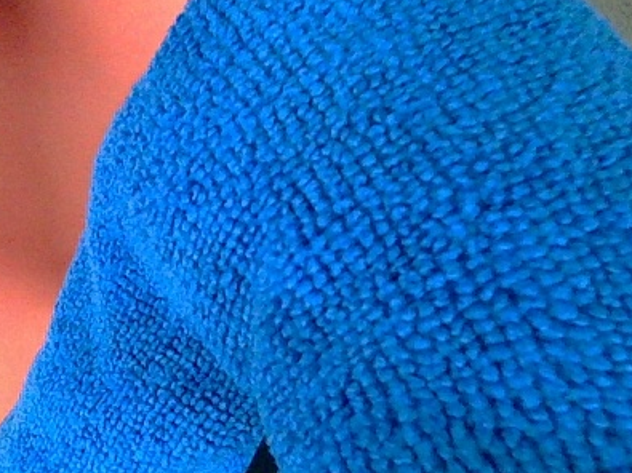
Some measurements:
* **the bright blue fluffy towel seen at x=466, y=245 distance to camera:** 6.6 centimetres.
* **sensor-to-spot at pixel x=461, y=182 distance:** 6.8 centimetres.
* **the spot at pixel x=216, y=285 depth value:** 7.8 centimetres.
